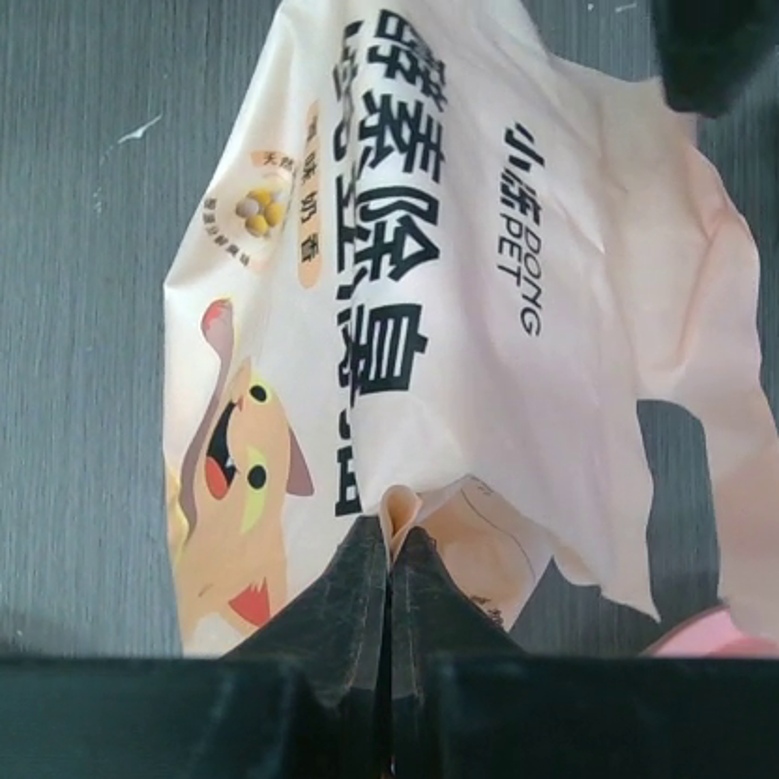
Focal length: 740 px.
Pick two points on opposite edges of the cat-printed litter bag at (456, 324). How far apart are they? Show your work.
True span: about 16.9 cm
Endpoints: (165, 329), (755, 320)
Span in pixels = sqrt((755 - 165)^2 + (329 - 320)^2) = 590 px
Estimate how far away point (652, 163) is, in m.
0.20
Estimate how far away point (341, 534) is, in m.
0.15
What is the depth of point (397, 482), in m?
0.13
